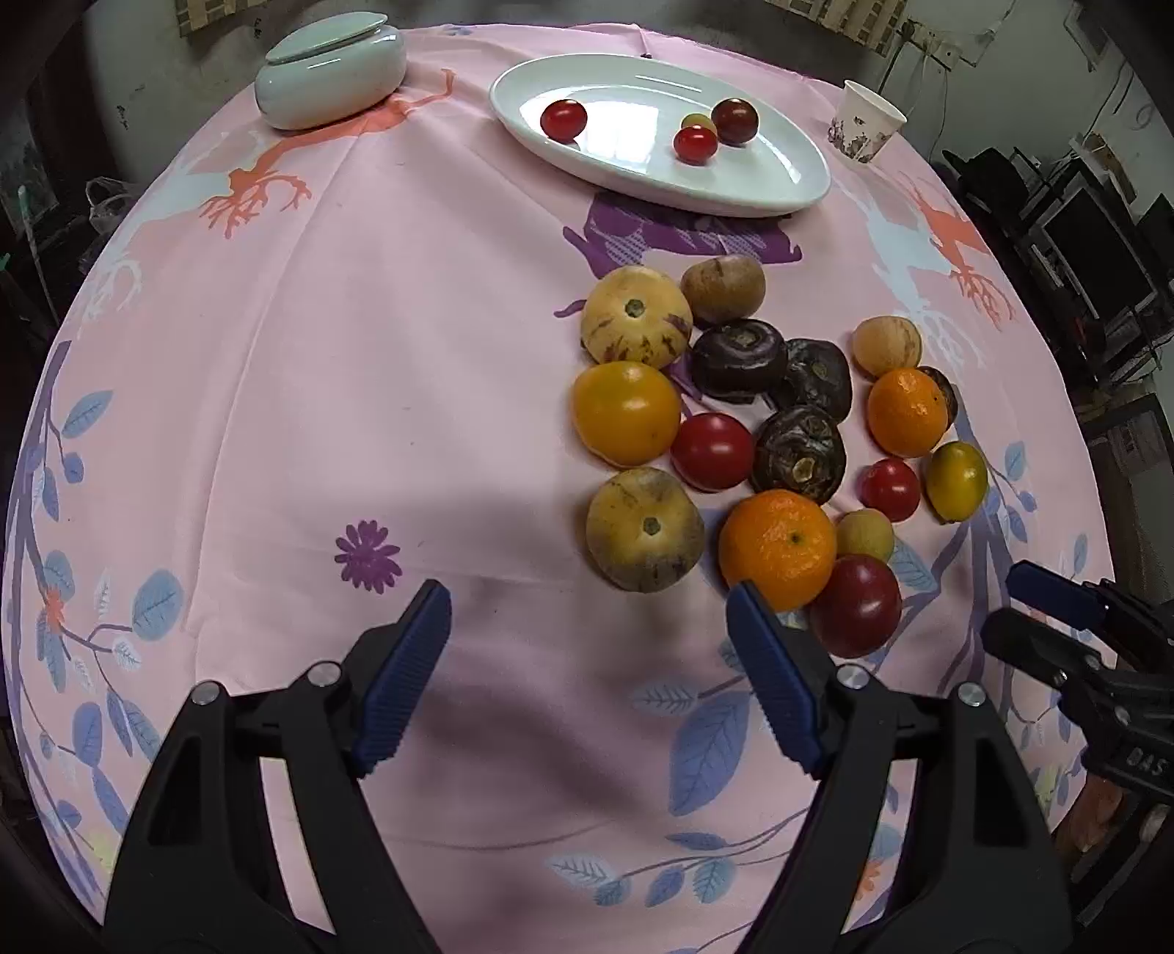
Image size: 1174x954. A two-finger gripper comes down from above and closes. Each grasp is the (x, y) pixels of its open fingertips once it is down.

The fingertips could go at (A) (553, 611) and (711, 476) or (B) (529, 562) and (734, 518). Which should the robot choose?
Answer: B

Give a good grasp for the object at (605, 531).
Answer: [[576, 581], [692, 496]]

